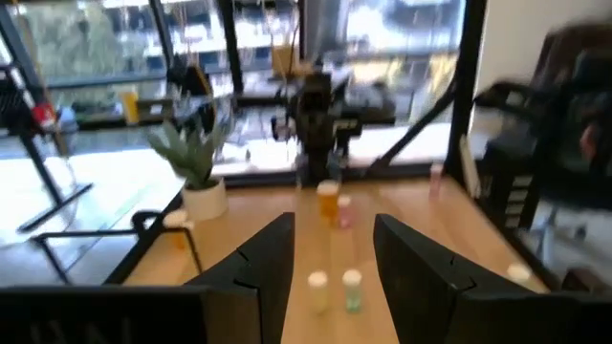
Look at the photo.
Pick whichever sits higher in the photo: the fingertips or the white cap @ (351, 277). the fingertips
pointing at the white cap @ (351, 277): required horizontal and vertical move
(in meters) right 0.05 metres, down 0.24 metres
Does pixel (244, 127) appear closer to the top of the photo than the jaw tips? yes
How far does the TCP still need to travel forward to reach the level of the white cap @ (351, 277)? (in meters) 0.27 metres
